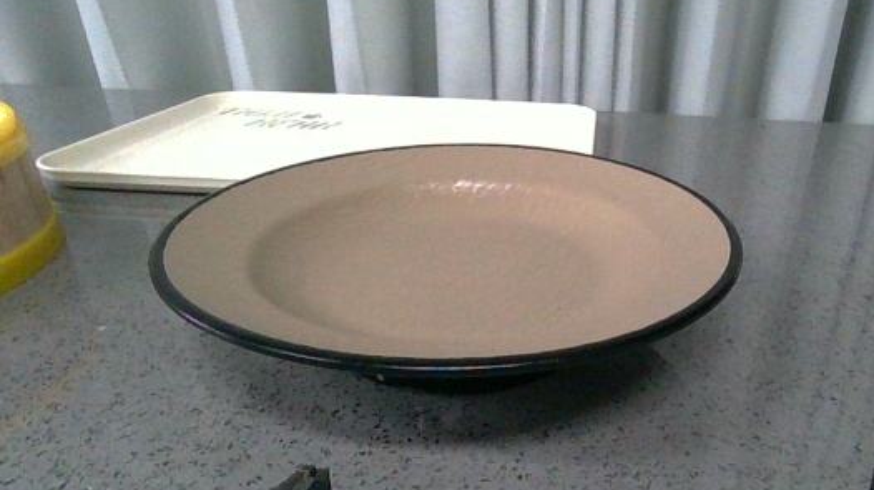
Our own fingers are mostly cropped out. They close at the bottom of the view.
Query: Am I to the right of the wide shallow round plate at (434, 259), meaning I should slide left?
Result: Yep
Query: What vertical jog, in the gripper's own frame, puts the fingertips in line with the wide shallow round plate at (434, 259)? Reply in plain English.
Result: The TCP, moving up or down in gripper coordinates to center on the wide shallow round plate at (434, 259), needs to go 5.3 cm down.
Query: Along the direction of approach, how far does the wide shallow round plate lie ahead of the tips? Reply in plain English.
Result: The remaining forward travel before the fingers are even with the wide shallow round plate is 20.9 cm.
